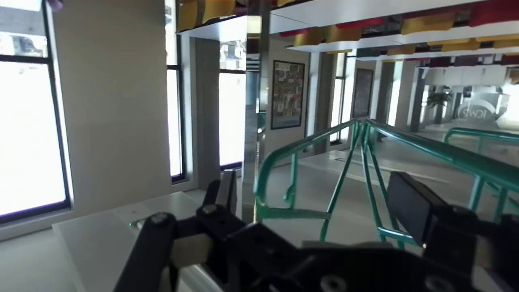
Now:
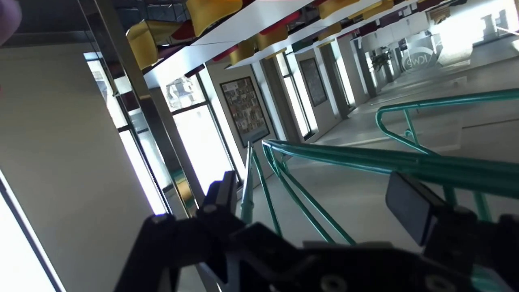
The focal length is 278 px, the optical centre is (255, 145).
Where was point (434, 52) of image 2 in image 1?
[495, 111]
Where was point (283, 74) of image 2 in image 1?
[336, 74]
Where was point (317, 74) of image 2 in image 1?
[368, 88]
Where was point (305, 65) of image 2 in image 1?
[362, 74]
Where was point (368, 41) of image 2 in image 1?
[434, 74]
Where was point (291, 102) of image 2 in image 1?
[332, 104]
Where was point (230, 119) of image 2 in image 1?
[270, 97]
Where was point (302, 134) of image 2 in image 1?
[330, 139]
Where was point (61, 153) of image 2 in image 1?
[111, 68]
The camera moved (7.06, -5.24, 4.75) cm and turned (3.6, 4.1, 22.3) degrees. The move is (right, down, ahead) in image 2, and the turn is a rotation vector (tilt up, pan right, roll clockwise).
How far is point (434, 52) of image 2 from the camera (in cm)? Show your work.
In image 1: (495, 111)
Lens distortion: small
Corrected for the turn = (495, 111) rotated by (-3.6, -4.1, -22.3) degrees = (435, 51)
Shift in x = 435 − 434 = 1 px, too small to triangulate
Estimated depth ≈ 729.9 cm
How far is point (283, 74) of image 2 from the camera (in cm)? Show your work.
In image 1: (336, 74)
Lens distortion: small
Corrected for the turn = (336, 74) rotated by (-3.6, -4.1, -22.3) degrees = (286, 72)
Shift in x = 286 − 283 = 3 px, too small to triangulate
Estimated depth ≈ 625.1 cm
